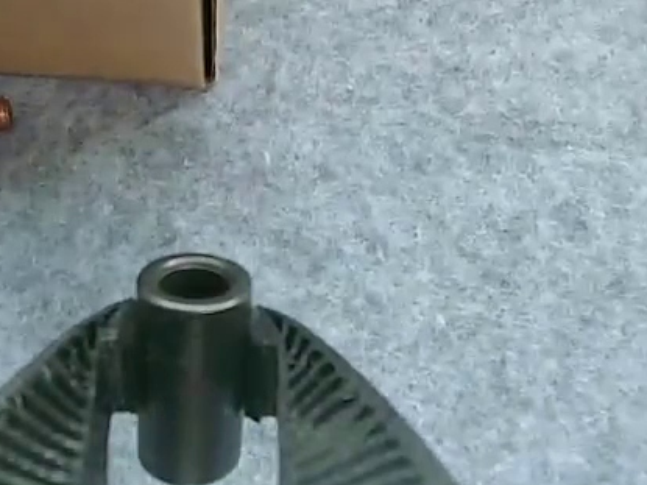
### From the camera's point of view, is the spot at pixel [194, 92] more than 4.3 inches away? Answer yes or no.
Yes

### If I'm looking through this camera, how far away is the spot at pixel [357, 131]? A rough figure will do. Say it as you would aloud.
Eight inches

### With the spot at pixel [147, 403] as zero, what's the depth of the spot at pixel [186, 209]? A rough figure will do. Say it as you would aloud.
Three inches

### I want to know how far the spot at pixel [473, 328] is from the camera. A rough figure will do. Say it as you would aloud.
Seven inches

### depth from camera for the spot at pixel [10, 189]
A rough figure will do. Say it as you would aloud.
Seven inches

